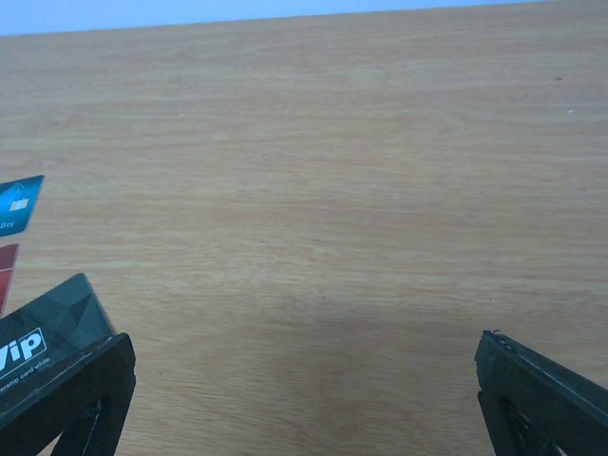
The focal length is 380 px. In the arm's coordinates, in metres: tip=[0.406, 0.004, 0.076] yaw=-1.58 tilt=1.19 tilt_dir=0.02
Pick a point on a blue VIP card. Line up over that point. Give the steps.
Blue VIP card: pixel (17, 194)
Spot straight below the gripper: (317, 425)
Offset right in the image ≈ -0.196 m
Offset up in the image ≈ 0.142 m
Image right, in the arm's axes = (cos(yaw), sin(yaw)) = (cos(-1.58), sin(-1.58)) = (-0.009, -1.000)
Image up, in the arm's axes = (-sin(yaw), cos(yaw)) = (1.000, -0.009)
Move = offset right × image right + offset up × image up = -0.196 × (-0.009, -1.000) + 0.142 × (1.000, -0.009) = (0.144, 0.195) m
Goal = tip + move = (0.406, 0.004) + (0.144, 0.195) = (0.550, 0.199) m
Length of the move = √(0.144² + 0.195²) = 0.242 m
Lined up before the move (within 0.02 m)? 0.242 ≥ 0.02, so no
